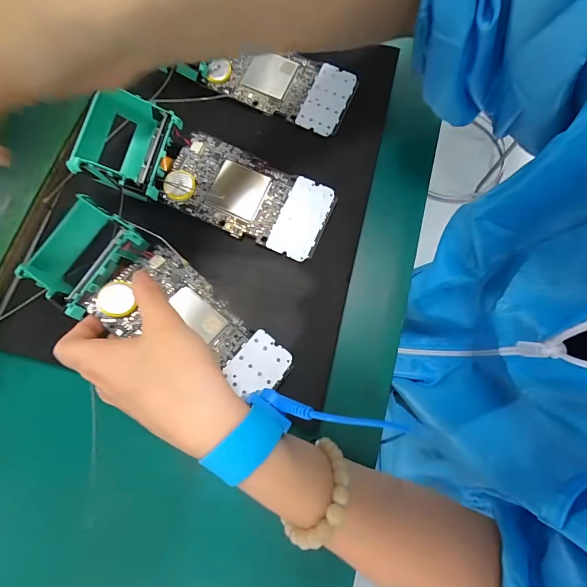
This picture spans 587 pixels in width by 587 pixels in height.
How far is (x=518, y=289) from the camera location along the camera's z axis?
0.270 meters

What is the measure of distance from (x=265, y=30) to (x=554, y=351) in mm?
248

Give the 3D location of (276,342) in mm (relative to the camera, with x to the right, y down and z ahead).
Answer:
(-12, 35, 239)

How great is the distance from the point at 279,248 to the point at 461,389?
21.8 centimetres

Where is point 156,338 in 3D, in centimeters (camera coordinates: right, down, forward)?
(-7.0, 2.3, 17.0)

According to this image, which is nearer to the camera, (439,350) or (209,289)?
(209,289)

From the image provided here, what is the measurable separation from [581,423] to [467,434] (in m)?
0.073

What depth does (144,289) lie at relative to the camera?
0.649 feet

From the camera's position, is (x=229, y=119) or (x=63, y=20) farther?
(x=229, y=119)

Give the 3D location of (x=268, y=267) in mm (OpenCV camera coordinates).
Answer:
(-19, -20, 258)

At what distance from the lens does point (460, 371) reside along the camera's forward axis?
0.342 m

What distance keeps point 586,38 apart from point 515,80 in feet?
0.126

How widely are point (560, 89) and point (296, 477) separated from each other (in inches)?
10.16

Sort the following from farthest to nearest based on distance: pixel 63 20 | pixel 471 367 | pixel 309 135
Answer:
1. pixel 471 367
2. pixel 309 135
3. pixel 63 20

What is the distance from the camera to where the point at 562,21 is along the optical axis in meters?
0.171

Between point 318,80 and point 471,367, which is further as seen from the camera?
point 471,367

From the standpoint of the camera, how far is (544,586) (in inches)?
6.75

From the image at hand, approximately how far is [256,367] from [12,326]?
186 millimetres

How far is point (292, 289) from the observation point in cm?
25.3

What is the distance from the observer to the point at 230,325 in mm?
233

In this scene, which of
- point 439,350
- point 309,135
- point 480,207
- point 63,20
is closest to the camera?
point 63,20

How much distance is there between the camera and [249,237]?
0.262 m

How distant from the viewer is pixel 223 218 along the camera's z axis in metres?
0.262
